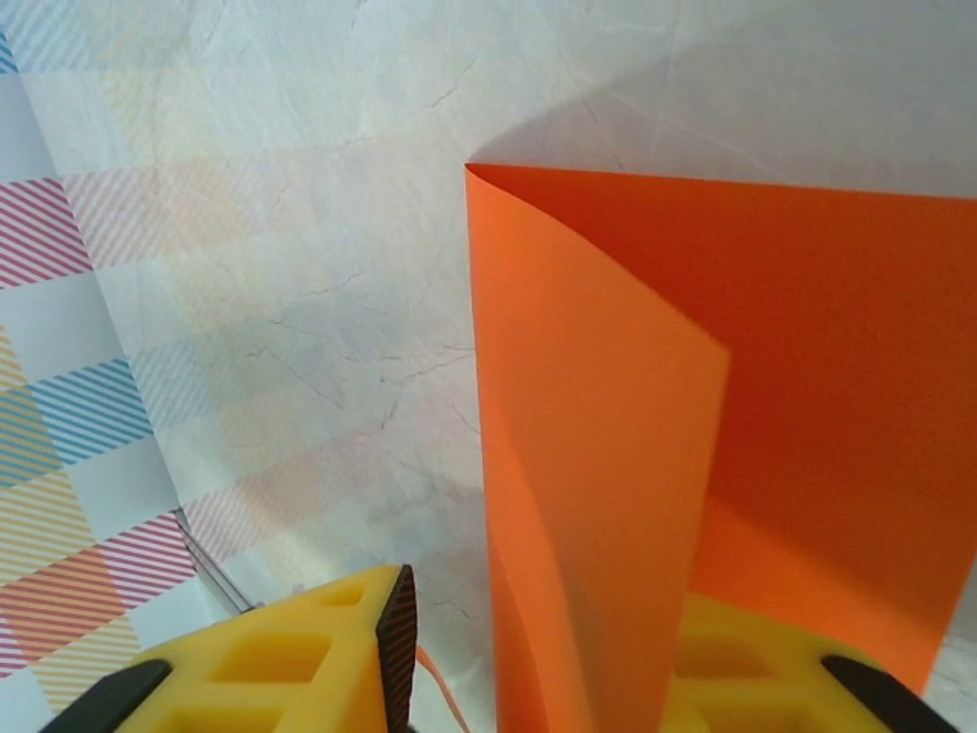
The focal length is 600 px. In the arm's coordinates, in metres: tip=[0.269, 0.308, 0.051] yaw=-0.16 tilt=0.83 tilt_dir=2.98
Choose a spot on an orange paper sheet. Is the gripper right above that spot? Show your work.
Orange paper sheet: at (796, 487)
Where the gripper would land: (644, 483)
Offset right in the picture: about 0.027 m
Offset up in the picture: about 0.015 m
Picture right, in the arm's axes = (cos(yaw), sin(yaw)) = (cos(-0.16), sin(-0.16)) = (0.987, -0.159)
Picture up, in the arm's axes = (-sin(yaw), cos(yaw)) = (0.159, 0.987)
Move = offset right * picture right + offset up * picture up = 0.027 * (0.987, -0.159) + 0.015 * (0.159, 0.987) = (0.029, 0.011) m
Goal = tip + move = (0.269, 0.308) + (0.029, 0.011) = (0.298, 0.319) m
Length of the move = sqrt(0.029^2 + 0.011^2) = 0.031 m
Lined up (within 0.02 m)? 0.031 >= 0.02, so no
